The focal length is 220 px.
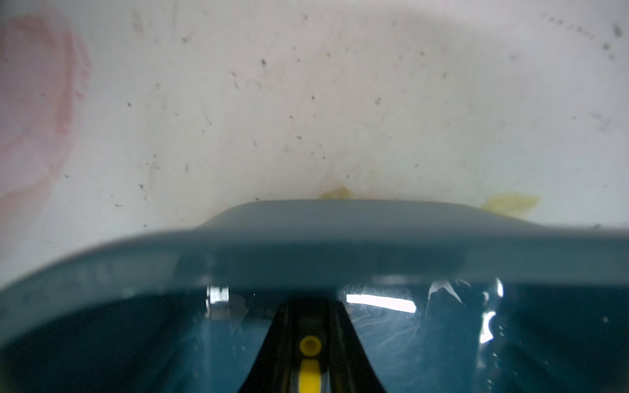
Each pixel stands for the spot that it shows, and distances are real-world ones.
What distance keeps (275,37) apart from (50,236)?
121 millimetres

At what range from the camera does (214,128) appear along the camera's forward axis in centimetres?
8.6

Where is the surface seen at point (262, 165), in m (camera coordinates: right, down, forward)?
(-0.019, -0.010, 0.089)

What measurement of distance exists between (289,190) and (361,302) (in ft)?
0.183

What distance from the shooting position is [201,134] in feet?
0.285

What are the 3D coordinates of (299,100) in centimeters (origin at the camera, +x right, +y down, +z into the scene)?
(-0.4, -3.3, 8.5)

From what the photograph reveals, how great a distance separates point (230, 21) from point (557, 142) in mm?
136

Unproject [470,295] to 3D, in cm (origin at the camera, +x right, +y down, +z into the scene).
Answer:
(7.1, 4.3, 9.8)

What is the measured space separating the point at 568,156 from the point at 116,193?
18.7 cm

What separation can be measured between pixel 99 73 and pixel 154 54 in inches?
0.87

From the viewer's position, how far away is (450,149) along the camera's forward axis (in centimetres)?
9.0

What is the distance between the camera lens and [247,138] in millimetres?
87

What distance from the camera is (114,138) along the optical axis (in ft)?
0.284

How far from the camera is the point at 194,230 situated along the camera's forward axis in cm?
9.4

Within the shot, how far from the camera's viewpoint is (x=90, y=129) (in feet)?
0.281

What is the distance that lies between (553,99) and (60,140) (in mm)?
194

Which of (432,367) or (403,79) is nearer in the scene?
(403,79)

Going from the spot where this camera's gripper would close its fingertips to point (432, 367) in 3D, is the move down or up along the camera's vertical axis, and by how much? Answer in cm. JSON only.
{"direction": "down", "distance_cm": 2.8}

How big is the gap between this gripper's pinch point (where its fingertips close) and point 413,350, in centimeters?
5.2

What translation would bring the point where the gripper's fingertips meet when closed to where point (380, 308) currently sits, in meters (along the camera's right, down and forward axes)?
(0.031, -0.002, 0.002)

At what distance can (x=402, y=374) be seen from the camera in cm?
10.5

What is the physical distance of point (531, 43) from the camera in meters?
0.083

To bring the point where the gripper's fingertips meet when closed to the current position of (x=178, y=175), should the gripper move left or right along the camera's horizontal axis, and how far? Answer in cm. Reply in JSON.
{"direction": "left", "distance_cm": 5.4}
